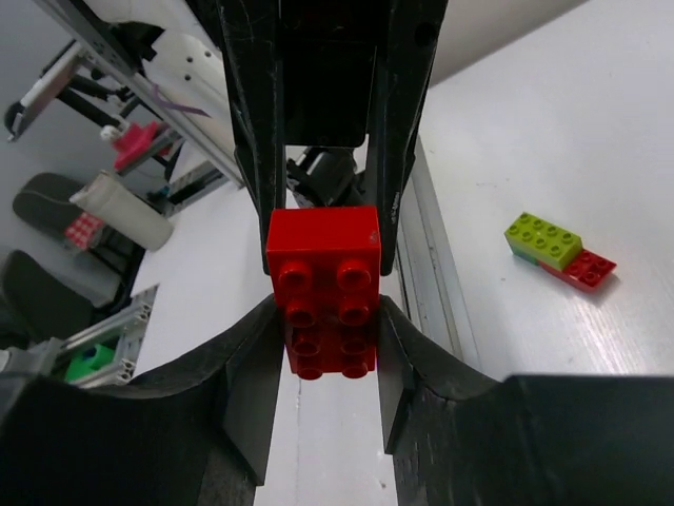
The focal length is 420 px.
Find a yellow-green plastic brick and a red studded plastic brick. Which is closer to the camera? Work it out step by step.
Yellow-green plastic brick: at (532, 236), depth ≈ 39.7 cm
Red studded plastic brick: at (323, 250), depth ≈ 11.6 cm
Depths: 11.6 < 39.7
Closer to the camera: red studded plastic brick
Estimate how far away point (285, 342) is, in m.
0.140
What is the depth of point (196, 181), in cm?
101.1
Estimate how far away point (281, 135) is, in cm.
14.1
